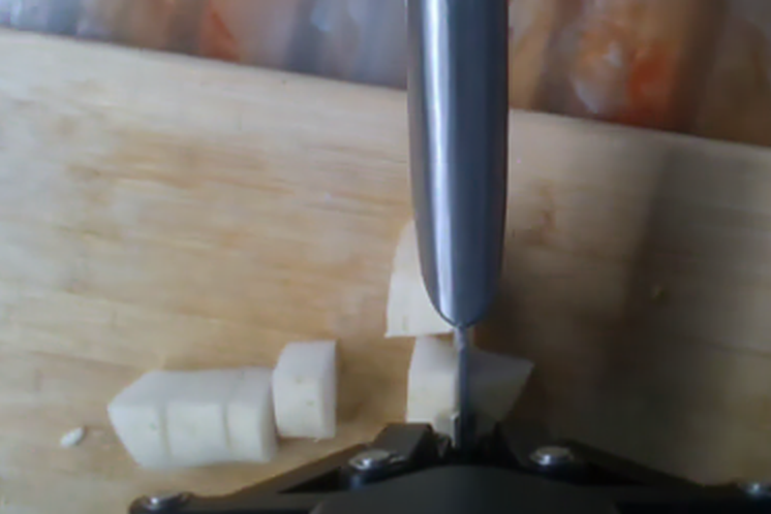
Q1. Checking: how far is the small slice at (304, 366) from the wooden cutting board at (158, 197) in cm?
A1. approx. 7.2 cm

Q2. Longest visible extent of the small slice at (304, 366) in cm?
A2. approx. 2.6 cm

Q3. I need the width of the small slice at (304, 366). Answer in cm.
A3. approx. 1.8 cm

